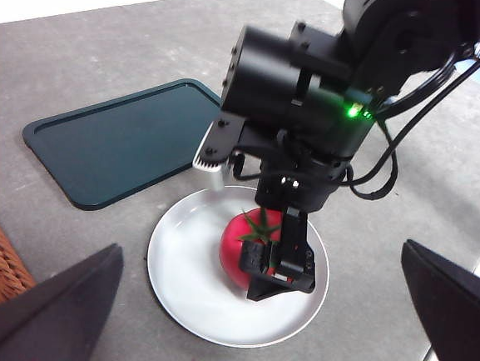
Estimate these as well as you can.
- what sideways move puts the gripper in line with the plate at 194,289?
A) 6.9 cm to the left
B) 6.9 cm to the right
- A
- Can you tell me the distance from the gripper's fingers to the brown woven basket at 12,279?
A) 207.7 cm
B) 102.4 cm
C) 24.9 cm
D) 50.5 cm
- C
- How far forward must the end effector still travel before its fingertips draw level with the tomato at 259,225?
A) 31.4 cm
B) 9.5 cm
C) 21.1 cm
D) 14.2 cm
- C
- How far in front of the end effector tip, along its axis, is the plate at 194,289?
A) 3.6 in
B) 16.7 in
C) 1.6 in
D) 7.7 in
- D
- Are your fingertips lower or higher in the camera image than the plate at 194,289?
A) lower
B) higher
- B
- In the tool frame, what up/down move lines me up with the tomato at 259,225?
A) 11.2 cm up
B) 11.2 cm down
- B
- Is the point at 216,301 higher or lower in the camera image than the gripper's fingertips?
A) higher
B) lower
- B
